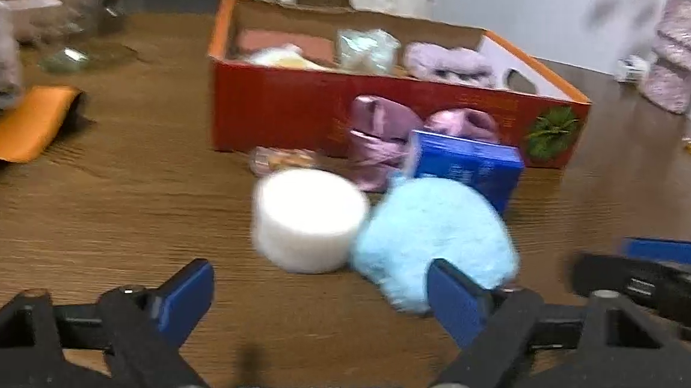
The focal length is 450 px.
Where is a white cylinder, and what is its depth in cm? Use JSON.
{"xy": [309, 229], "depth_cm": 22.6}
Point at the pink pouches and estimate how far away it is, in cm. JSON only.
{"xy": [379, 140], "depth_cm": 29.2}
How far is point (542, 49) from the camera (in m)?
1.24
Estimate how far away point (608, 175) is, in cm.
39.9
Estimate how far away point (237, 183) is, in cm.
29.8
